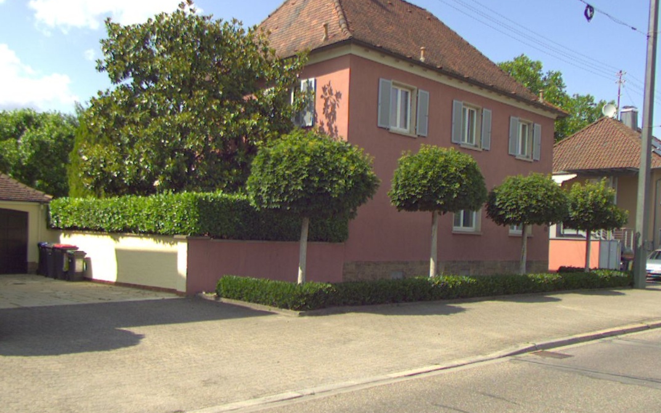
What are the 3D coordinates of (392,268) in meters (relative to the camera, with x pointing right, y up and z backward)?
(1.88, -1.82, -18.97)

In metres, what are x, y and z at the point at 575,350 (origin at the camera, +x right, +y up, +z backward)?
(3.74, -2.14, -9.72)

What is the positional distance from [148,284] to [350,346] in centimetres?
814

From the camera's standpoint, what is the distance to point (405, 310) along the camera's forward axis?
1283 cm

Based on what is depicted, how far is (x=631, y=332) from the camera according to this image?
1213 cm

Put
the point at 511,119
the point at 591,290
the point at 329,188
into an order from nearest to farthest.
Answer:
the point at 329,188 → the point at 591,290 → the point at 511,119

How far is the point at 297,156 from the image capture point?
39.4 feet

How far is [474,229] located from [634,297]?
5.76 meters

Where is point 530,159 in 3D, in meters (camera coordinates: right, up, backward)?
(7.68, 1.73, -24.92)

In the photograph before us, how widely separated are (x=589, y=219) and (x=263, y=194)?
1499 cm

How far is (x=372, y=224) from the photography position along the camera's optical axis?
18300 mm

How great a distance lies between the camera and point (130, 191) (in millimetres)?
18951

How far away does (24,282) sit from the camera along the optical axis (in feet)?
56.6

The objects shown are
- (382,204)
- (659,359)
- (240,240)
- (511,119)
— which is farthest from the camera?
(511,119)

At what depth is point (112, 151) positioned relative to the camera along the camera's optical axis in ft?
53.5

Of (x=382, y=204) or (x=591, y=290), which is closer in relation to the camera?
(x=382, y=204)

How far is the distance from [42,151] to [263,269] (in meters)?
24.2

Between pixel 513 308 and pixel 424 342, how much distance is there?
5.20 m

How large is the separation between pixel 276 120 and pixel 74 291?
7.06m

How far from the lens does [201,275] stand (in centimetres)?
1392

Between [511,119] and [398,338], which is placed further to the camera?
[511,119]

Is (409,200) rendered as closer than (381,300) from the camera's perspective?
No

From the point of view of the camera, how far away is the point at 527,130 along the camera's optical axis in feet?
83.4
